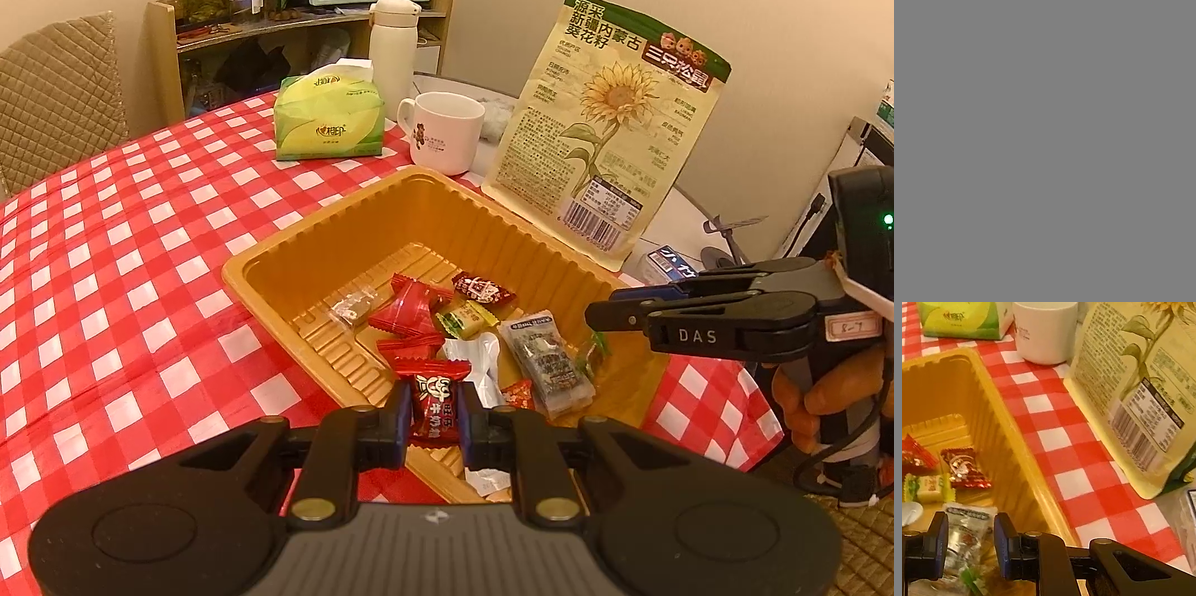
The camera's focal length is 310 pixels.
Q: Determine the additional camera distance of the tall sunflower-seed bag at <1176, 320> over the point at <1051, 500>.
1. 0.08 m 2. 0.18 m 3. 0.04 m 4. 0.39 m
A: 3
Q: From where this photo was taken, how far away is the point at <1039, 311>?
1. 0.35 m 2. 0.65 m
A: 1
Q: Which is further into the scene, the point at <1172, 417> or the point at <1107, 382>?
1. the point at <1172, 417> 2. the point at <1107, 382>
A: 2
Q: the point at <934, 324> further than 0.75 m from cam
1. Yes 2. No
A: 2
